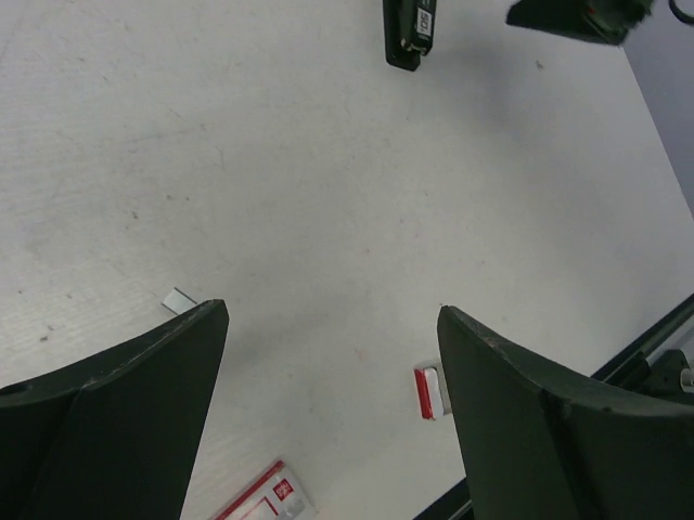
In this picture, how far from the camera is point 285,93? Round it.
0.32 metres
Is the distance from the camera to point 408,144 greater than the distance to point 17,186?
yes
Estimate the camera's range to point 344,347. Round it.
0.31 metres
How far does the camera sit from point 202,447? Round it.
0.26 metres
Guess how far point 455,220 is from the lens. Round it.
0.37 metres
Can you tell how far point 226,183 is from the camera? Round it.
0.29 metres
